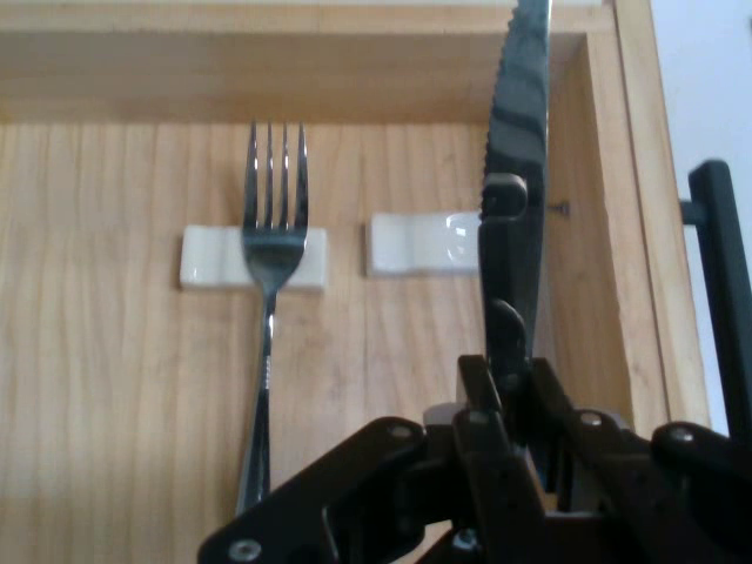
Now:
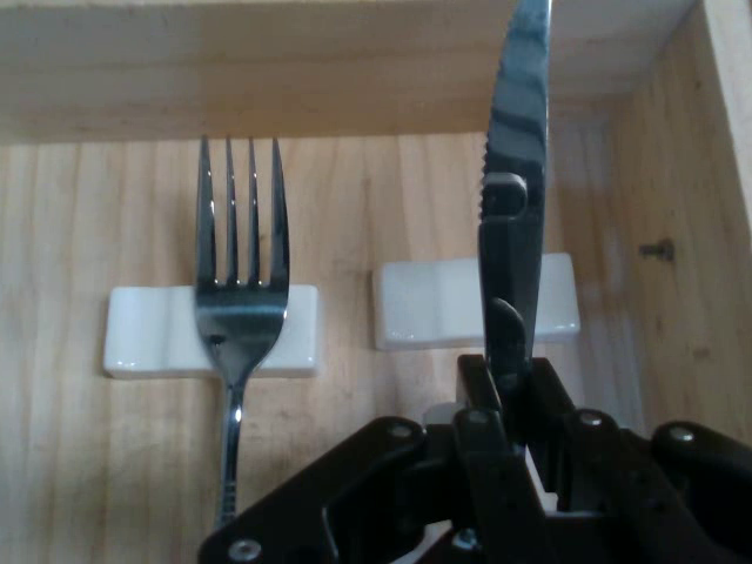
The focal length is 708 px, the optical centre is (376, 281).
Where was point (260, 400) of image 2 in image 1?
[285, 309]
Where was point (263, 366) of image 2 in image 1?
[288, 284]
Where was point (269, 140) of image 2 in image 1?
[297, 125]
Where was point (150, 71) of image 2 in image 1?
[215, 76]
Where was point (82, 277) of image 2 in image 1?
[159, 221]
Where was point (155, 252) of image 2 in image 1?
[211, 204]
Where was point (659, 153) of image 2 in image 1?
[564, 142]
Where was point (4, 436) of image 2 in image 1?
[106, 329]
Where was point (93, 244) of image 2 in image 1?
[166, 198]
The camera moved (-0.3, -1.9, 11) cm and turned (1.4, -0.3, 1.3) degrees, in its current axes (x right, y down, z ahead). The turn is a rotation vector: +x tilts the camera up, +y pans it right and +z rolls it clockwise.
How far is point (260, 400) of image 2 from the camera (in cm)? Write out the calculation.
Match in image 1: (285, 309)
Lens distortion: small
Corrected for the turn = (285, 309) rotated by (-1.4, 0.3, -1.3) degrees = (290, 328)
Parallax in y = 328 - 400 = -72 px
Pixels from centre = 328 - 281 = 47 px
Depth = (focal length * move down - pixels from centre * move ahead) / parallax = (708 * (-1.9) - 47 * 11) / (-72) = (-1345.2 - 517) / (-72) = -1862.2 / (-72) = 25.9 cm
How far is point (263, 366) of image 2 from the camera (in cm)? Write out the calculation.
Match in image 1: (288, 284)
Lens distortion: small
Corrected for the turn = (288, 284) rotated by (-1.4, 0.3, -1.3) degrees = (292, 303)
Parallax in y = 303 - 366 = -63 px
Pixels from centre = 303 - 281 = 22 px
Depth = (focal length * move down - pixels from centre * move ahead) / parallax = (708 * (-1.9) - 22 * 11) / (-63) = (-1345.2 - 242) / (-63) = -1587.2 / (-63) = 25.2 cm
